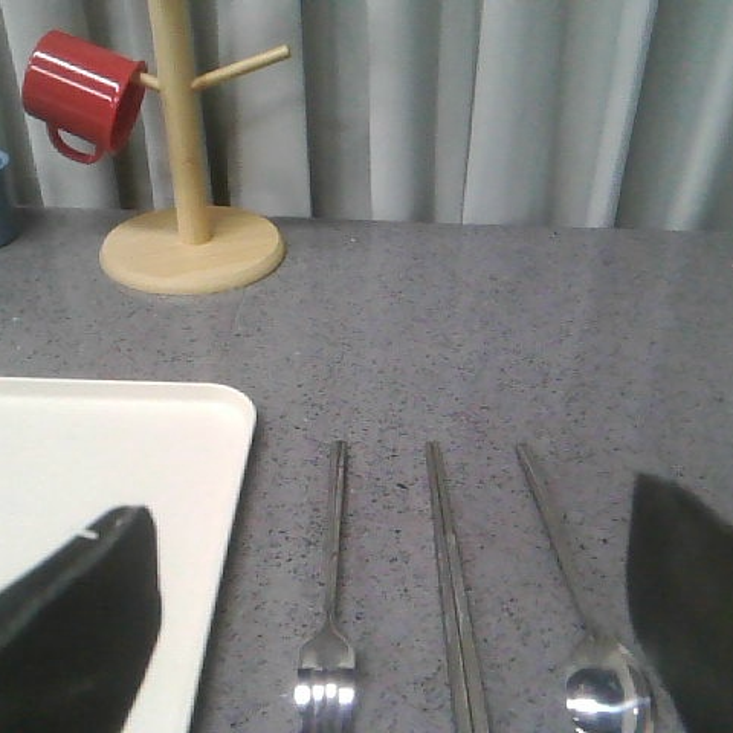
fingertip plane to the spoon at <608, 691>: 0.154 metres
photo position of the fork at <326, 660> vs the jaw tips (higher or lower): lower
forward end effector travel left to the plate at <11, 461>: 0.273 metres
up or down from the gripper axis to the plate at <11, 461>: down
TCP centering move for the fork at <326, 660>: 0.030 metres left / 0.169 metres down
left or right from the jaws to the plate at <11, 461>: left
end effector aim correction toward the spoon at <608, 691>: 0.091 metres right / 0.178 metres down
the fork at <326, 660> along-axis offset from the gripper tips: 0.160 metres
